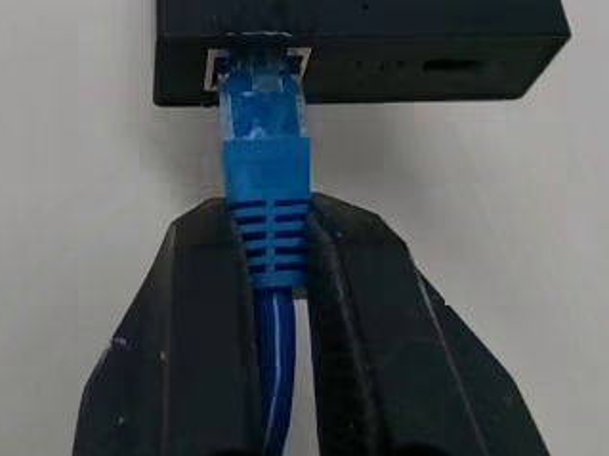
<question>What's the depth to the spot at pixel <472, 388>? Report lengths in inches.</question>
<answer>approximately 2.7 inches</answer>
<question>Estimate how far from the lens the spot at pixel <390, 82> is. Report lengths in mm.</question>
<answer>approximately 108 millimeters</answer>
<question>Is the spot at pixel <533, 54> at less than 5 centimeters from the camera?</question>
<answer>no</answer>
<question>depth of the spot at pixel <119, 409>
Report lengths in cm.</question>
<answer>approximately 6.4 centimeters</answer>
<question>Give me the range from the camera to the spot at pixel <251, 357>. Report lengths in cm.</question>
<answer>approximately 6.8 centimeters</answer>
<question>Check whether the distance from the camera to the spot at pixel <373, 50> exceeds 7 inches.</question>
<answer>no</answer>
